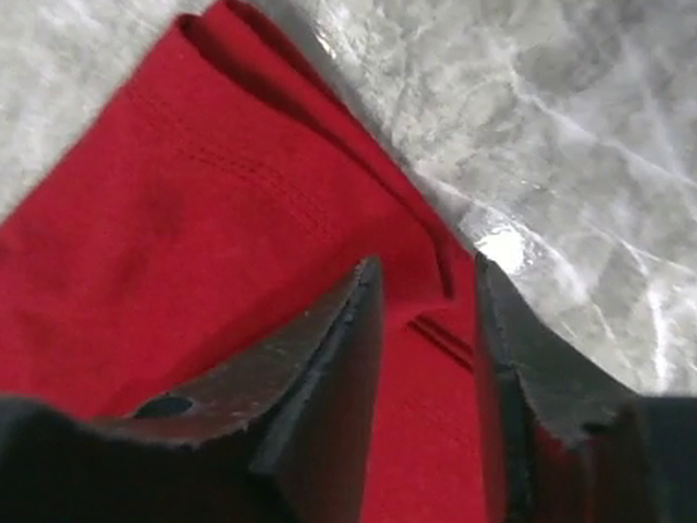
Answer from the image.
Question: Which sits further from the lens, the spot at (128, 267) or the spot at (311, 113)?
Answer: The spot at (128, 267) is deeper.

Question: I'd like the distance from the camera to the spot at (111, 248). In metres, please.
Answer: Looks like 0.230m.

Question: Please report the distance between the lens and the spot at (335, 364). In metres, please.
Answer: The depth is 0.101m.

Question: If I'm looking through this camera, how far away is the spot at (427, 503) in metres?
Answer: The camera is 0.244m from the spot at (427, 503).

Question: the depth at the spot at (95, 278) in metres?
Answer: Close to 0.237m.

